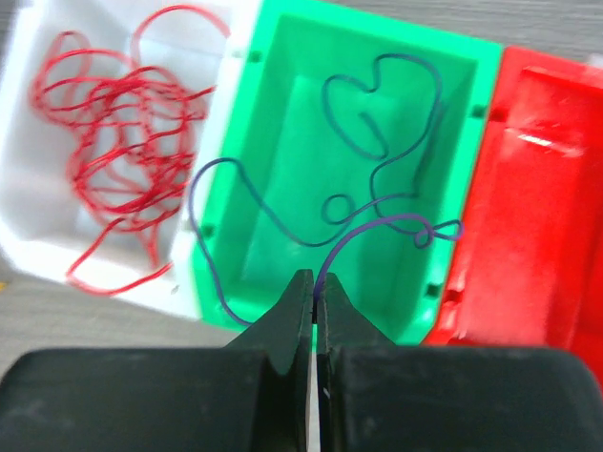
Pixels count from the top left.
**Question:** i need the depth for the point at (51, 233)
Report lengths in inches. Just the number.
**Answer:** 10.3

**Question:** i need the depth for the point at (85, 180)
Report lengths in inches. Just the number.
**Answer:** 10.8

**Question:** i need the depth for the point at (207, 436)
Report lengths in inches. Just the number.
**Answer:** 1.2

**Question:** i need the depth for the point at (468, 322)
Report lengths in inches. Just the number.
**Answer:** 10.3

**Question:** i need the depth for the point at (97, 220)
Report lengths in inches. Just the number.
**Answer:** 11.1

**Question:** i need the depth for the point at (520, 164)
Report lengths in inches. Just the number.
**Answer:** 10.4

